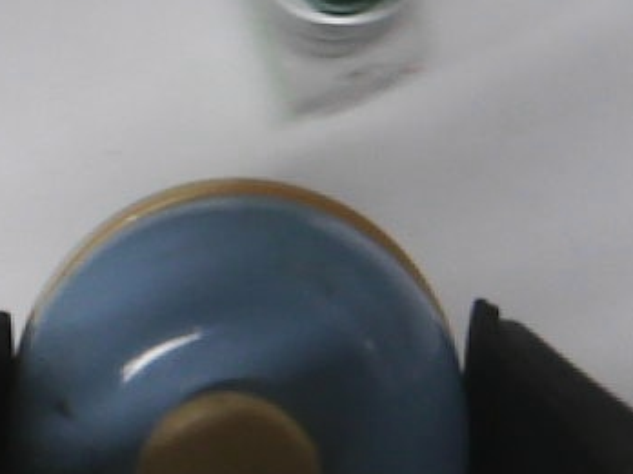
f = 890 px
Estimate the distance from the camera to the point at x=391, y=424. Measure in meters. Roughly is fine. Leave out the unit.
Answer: 0.10
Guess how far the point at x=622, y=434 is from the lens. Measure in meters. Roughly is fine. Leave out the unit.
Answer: 0.09
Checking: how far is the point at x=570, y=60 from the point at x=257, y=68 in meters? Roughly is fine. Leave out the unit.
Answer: 0.08
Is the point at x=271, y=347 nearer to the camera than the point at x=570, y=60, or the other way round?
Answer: point at x=271, y=347
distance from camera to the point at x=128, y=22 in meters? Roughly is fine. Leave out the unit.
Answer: 0.22
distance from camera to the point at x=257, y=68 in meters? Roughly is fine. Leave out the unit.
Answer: 0.23
